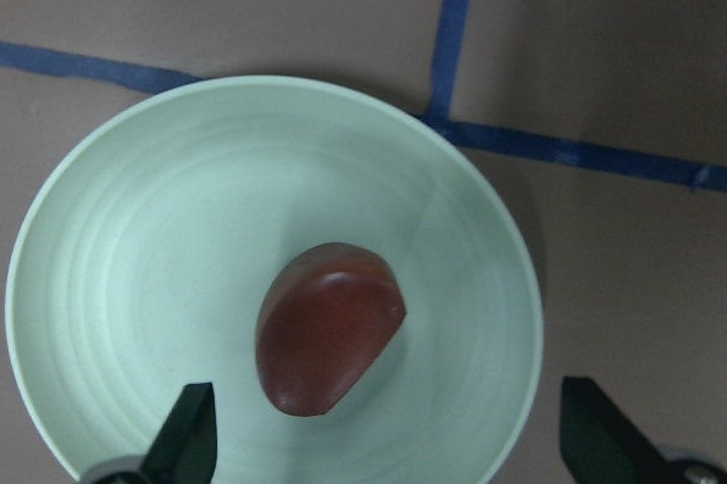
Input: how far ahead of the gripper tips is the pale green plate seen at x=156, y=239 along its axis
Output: The pale green plate is 6.1 cm ahead.
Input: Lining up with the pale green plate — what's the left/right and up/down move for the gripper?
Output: The move is 8.3 cm to the left and 3.3 cm up.
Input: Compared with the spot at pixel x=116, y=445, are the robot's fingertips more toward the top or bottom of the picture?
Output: The robot's fingertips are closer to the top edge than the spot at pixel x=116, y=445.
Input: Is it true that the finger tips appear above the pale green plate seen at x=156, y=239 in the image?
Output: No.
